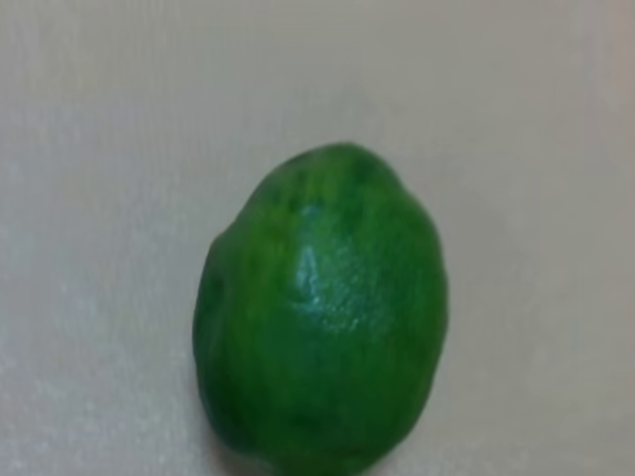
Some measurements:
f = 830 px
the dimpled green fruit, width
In meters, please. Just the number.
Answer: 0.064
Give me the depth of the dimpled green fruit. In meters, please. Just the number.
Answer: 0.183
